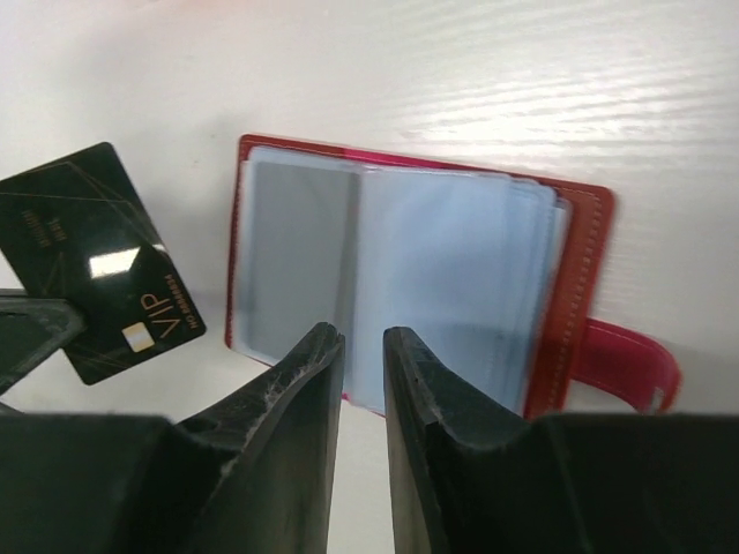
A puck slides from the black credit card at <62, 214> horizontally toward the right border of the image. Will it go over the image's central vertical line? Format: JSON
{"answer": "yes"}
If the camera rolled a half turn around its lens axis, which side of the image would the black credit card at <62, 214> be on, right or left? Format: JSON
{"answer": "right"}
